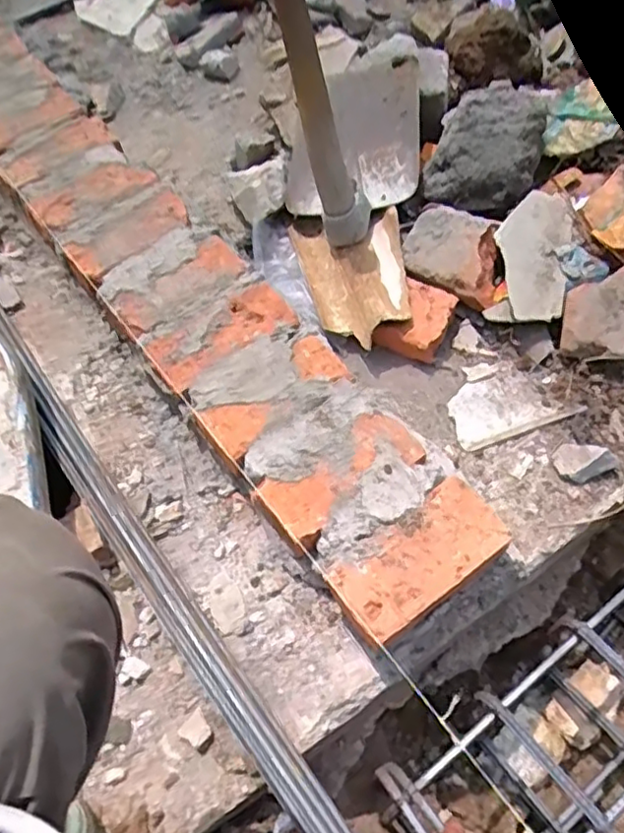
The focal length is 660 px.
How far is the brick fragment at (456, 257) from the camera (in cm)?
76.2
